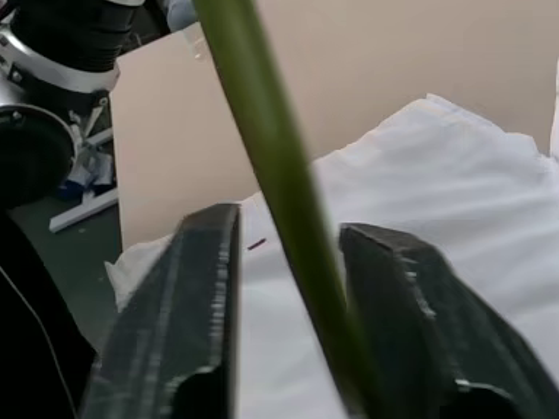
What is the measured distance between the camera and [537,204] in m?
0.297

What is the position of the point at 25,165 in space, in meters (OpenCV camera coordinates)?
(-0.147, -0.026, 0.326)

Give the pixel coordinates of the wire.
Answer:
[254, 109]

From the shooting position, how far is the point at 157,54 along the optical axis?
65.7 centimetres

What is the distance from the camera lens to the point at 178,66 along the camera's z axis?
60.9 cm

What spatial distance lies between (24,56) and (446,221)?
242mm

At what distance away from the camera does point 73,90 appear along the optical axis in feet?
1.020

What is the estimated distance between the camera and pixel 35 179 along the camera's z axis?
33.6 centimetres

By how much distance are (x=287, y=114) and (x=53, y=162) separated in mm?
284

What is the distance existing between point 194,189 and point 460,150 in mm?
192

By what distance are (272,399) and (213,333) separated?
0.232 m

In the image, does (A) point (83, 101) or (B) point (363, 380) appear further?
(A) point (83, 101)

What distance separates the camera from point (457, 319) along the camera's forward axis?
6.8 centimetres

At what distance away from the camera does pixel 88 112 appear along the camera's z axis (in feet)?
1.089

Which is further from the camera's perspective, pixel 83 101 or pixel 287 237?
pixel 83 101

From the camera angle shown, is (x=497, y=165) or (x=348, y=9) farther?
(x=348, y=9)

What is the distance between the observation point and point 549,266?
0.271m

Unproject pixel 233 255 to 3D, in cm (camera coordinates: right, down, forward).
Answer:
(-0.6, 0.6, 7.7)
